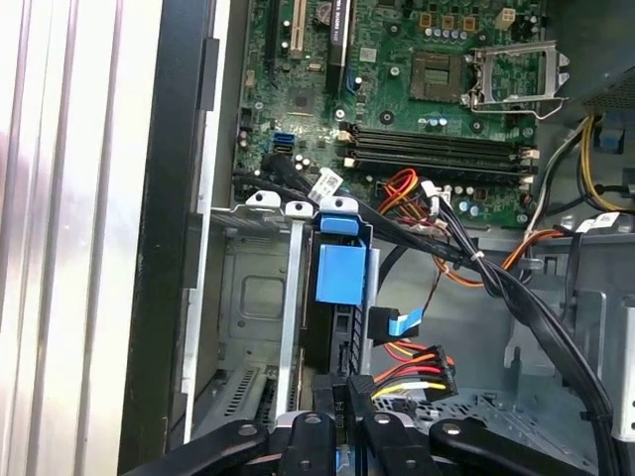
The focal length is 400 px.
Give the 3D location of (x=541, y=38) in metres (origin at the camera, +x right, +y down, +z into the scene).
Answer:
(0.191, -0.173, 0.329)

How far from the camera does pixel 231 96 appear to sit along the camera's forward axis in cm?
29.1

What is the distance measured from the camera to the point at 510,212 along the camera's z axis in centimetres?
32.4

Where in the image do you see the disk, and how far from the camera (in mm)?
[342,273], 179 mm

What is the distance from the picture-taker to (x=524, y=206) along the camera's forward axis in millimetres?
317

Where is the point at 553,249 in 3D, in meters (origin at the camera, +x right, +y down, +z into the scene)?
(0.175, 0.005, 0.287)

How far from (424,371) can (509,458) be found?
0.09m

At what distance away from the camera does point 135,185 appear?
33.6cm

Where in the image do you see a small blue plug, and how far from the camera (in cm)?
(402, 321), 16.3 cm

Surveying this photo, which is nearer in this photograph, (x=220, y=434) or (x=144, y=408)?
(x=220, y=434)

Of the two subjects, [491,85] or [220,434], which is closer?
[220,434]

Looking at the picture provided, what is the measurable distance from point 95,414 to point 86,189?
0.19 m

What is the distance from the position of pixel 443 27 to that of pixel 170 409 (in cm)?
34.0

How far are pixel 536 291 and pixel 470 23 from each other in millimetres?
223

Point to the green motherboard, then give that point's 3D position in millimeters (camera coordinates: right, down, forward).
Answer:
[397, 89], at (68, -126, 325)

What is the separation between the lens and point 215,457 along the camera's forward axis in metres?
0.09

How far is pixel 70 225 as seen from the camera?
334 millimetres

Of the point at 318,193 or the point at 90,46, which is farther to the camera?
the point at 90,46

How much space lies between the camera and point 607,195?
1.097 feet

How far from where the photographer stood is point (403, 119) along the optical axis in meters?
0.32
